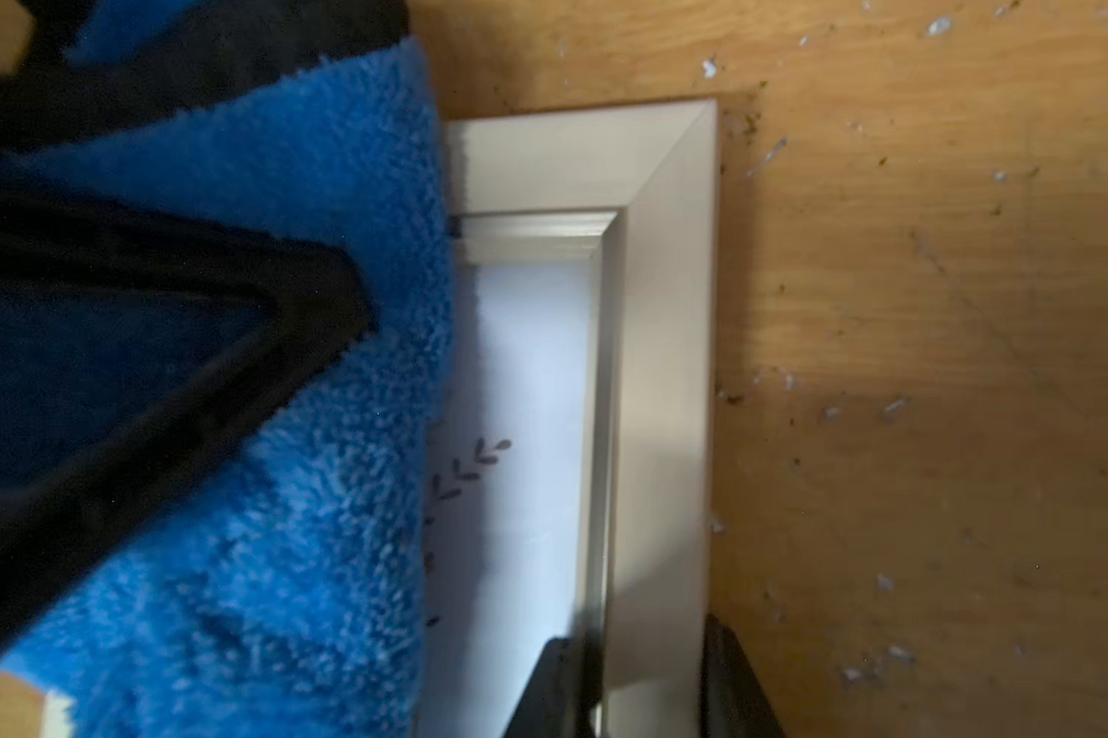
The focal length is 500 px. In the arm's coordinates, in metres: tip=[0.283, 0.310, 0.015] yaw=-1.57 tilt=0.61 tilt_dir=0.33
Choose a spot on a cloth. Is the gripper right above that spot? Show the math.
Cloth: at (250, 479)
Where the gripper would land: (637, 669)
Error right in the image: about -0.055 m
Error up in the image: about 0.035 m
Image right, in the arm's axes = (cos(yaw), sin(yaw)) = (cos(-1.57), sin(-1.57)) = (0.001, -1.000)
Image up, in the arm's axes = (-sin(yaw), cos(yaw)) = (1.000, 0.001)
Move = error right * image right + error up * image up = -0.055 * (0.001, -1.000) + 0.035 * (1.000, 0.001) = (0.035, 0.055) m
New position = tip + move = (0.283, 0.310) + (0.035, 0.055) = (0.318, 0.365) m
Distance to move = sqrt(0.035^2 + 0.055^2) = 0.065 m
Lined up (within 0.02 m)? 0.065 >= 0.02, so no
